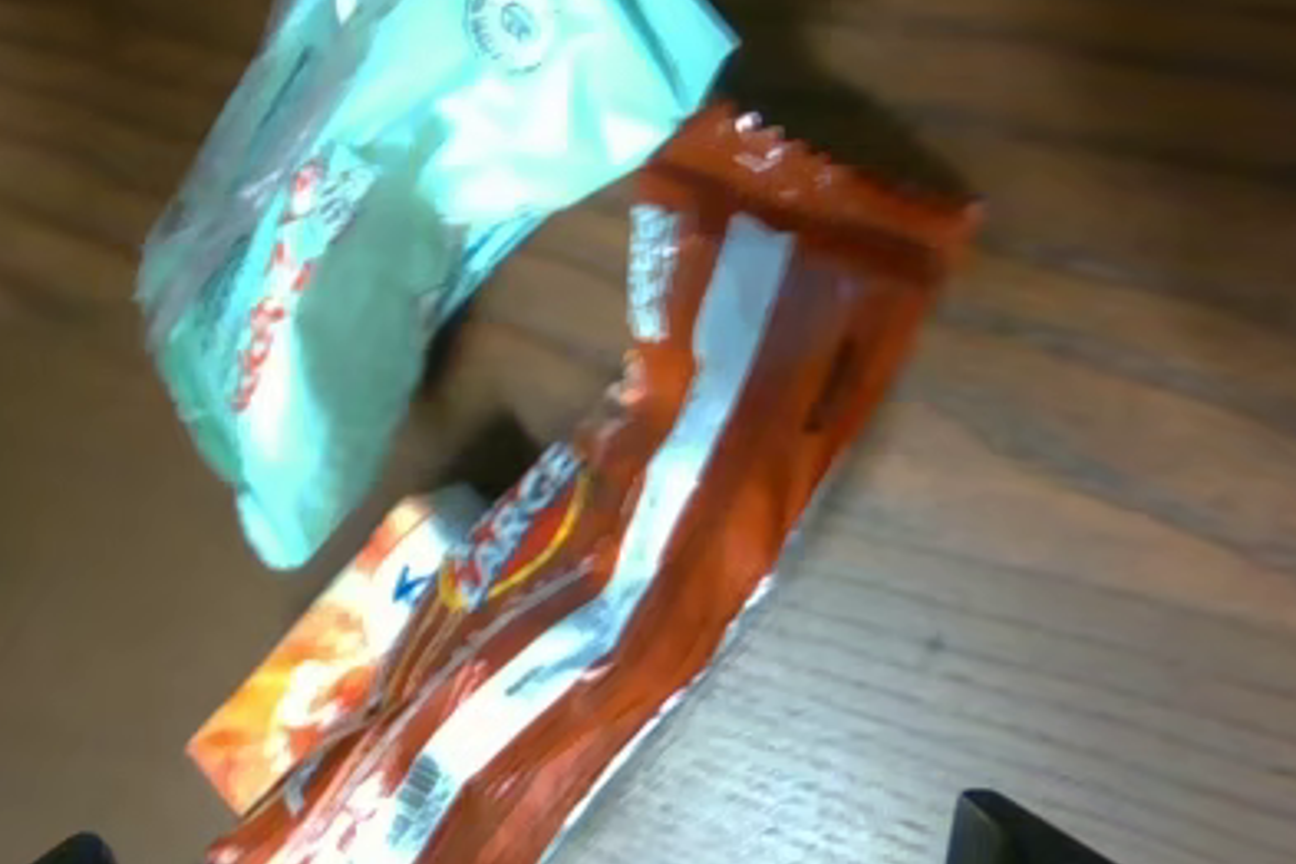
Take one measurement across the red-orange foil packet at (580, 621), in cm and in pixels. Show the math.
Actual span ≈ 4.1 cm
Edges: (463, 546), (682, 687)
Apparent span = √((682 - 463)² + (687 - 546)²) = 260 px
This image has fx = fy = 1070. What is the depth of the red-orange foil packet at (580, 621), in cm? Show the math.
Distance from the camera = focal length × actual span / apparent span = 1070 × 4.1 / 260 = 16.9 cm
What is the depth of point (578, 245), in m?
0.188
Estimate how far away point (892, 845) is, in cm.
17.8
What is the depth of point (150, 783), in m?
0.257
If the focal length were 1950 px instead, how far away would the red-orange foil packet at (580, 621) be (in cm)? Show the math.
Distance from the camera = focal length × actual span / apparent span = 1950 × 4.1 / 260 = 30.7 cm
